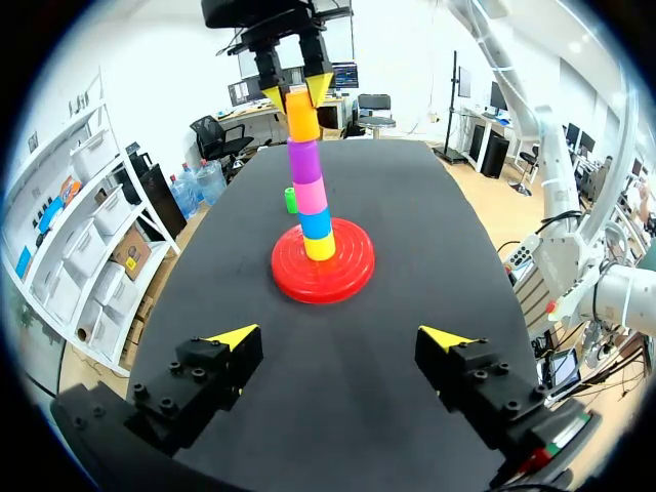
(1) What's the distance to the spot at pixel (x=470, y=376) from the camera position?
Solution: Somewhere near 0.052 metres.
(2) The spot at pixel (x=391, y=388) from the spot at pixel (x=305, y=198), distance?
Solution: I'd say 0.259 metres.
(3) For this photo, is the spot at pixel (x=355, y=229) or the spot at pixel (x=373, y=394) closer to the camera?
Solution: That's the spot at pixel (x=373, y=394).
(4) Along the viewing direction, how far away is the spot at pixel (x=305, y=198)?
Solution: Roughly 0.261 metres from the viewpoint.
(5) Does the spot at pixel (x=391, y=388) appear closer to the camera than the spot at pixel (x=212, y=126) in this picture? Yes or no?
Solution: Yes
